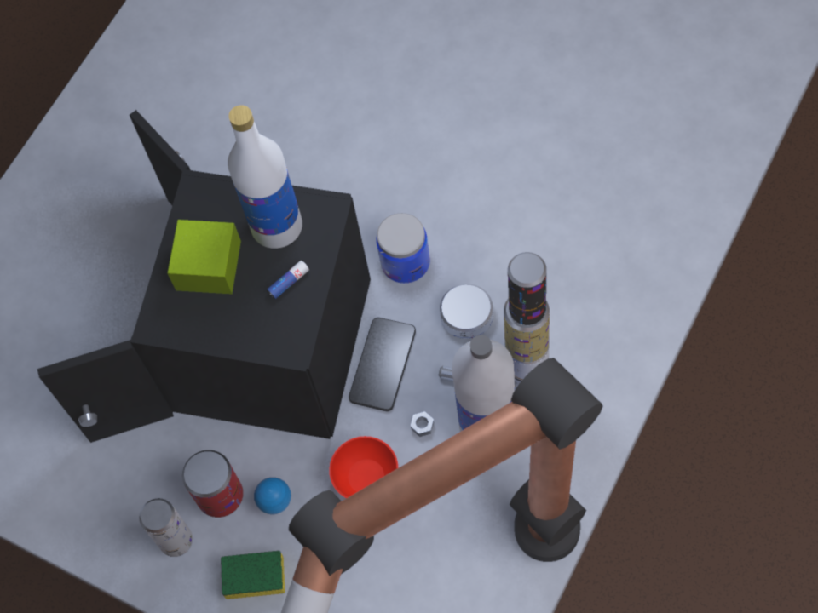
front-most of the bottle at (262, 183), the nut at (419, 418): the bottle
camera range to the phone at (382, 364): 2.39 m
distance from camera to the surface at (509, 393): 2.16 m
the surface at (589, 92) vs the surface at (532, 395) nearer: the surface at (532, 395)
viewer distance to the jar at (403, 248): 2.37 m
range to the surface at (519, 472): 2.31 m
